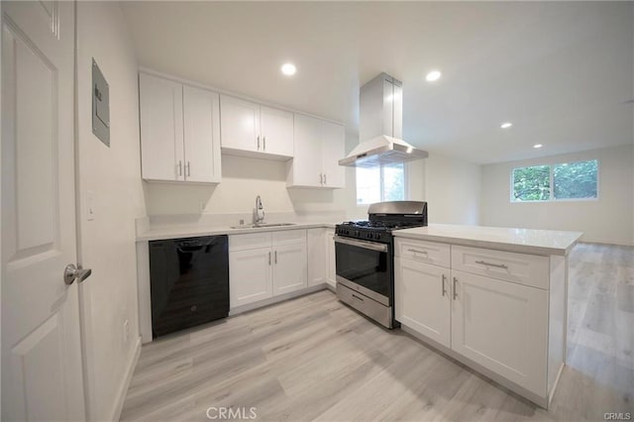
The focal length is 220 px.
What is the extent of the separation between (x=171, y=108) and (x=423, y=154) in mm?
2624

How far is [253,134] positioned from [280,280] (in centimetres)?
177

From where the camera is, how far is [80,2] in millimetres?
948

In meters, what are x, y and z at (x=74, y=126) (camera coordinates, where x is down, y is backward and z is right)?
(-0.34, -0.86, -0.96)

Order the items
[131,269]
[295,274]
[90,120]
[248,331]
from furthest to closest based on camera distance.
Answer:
1. [295,274]
2. [248,331]
3. [131,269]
4. [90,120]

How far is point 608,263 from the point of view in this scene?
3.80m

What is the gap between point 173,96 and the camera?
2.15 m

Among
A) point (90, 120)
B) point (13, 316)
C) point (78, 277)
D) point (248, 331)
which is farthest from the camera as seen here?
point (248, 331)

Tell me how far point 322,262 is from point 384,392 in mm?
1604

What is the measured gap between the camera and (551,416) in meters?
1.15

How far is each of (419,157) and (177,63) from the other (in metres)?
2.55

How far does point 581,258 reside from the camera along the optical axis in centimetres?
416

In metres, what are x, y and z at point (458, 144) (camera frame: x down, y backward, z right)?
(-1.51, -4.88, 3.18)

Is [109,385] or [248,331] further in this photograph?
[248,331]

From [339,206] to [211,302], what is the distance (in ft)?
7.98

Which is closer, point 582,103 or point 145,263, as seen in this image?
point 145,263

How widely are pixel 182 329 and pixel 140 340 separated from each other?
305mm

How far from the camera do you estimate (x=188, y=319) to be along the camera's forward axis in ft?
6.45

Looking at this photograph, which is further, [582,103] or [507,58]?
[582,103]

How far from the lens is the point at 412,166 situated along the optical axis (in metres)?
5.28

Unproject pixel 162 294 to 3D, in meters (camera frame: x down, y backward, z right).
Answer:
(0.71, -1.85, -1.32)

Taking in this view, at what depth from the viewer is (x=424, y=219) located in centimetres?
217

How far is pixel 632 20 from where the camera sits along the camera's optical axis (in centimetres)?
157
